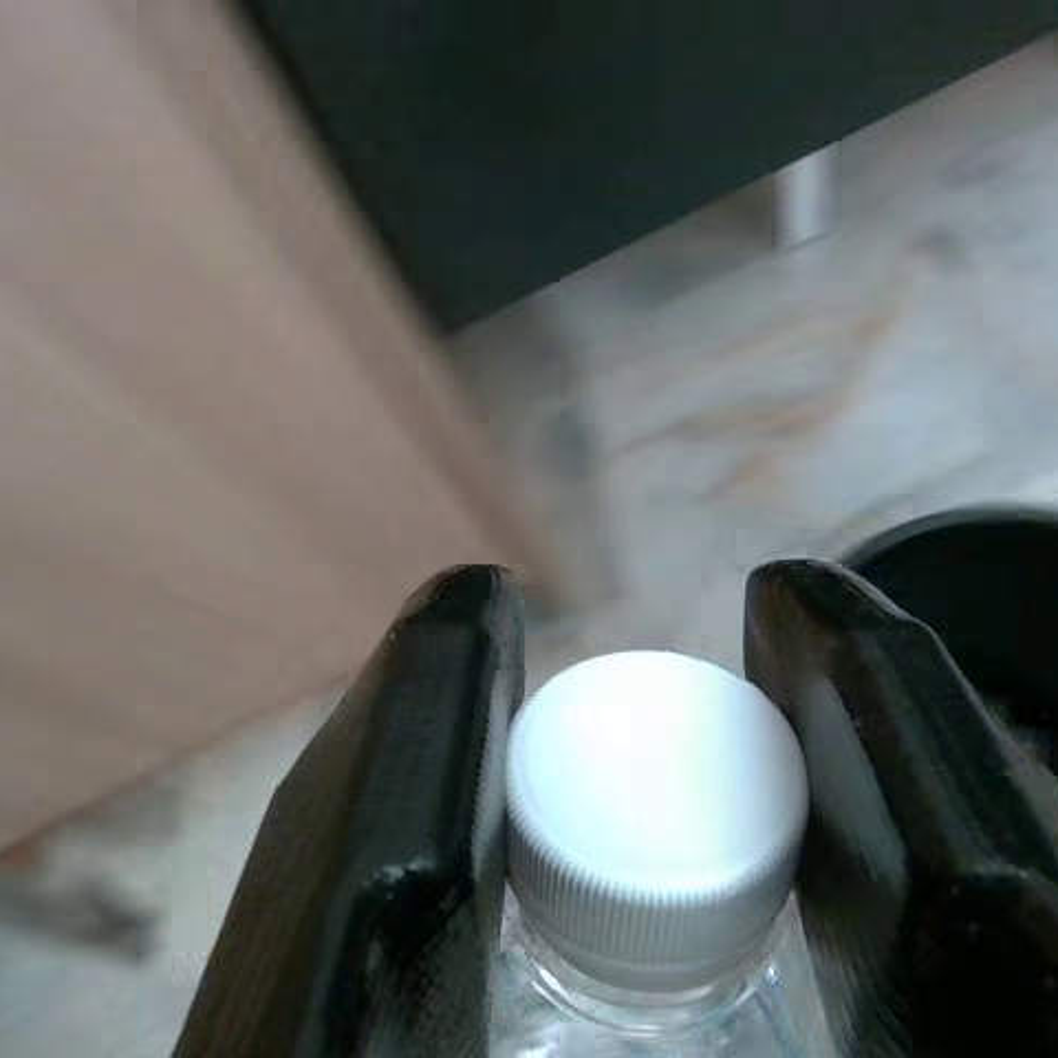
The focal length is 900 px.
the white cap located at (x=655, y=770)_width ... 24 mm
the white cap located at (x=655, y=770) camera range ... 77 mm
